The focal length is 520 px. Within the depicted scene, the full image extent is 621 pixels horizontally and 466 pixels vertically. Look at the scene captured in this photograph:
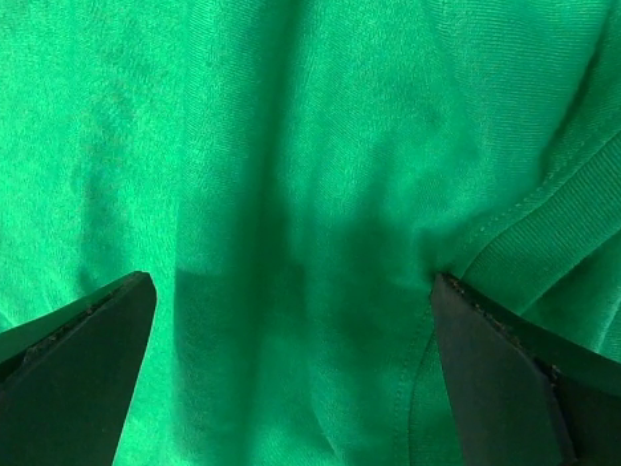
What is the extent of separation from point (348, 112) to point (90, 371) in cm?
8.3

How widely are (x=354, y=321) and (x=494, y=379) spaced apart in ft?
0.17

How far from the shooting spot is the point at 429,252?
0.13 metres

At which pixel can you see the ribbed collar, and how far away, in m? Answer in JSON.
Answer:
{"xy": [607, 207], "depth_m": 0.109}

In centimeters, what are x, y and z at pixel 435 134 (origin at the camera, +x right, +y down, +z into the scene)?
(3.0, -2.3, 12.3)

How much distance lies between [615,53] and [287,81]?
75 millimetres

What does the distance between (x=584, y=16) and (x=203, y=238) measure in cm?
10.8

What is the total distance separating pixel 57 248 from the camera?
7.38 inches

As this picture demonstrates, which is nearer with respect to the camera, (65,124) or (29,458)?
(29,458)

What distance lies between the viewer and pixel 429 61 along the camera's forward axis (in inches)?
4.77

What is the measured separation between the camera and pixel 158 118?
154 mm

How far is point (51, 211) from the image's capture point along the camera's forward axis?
0.607ft

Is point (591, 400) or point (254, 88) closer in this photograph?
point (591, 400)

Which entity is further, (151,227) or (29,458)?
(151,227)

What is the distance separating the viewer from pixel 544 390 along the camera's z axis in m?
0.08

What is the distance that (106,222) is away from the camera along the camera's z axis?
0.571 ft

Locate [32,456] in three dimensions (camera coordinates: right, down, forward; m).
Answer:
(-0.047, 0.037, 0.087)

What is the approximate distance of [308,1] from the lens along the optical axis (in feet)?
0.42
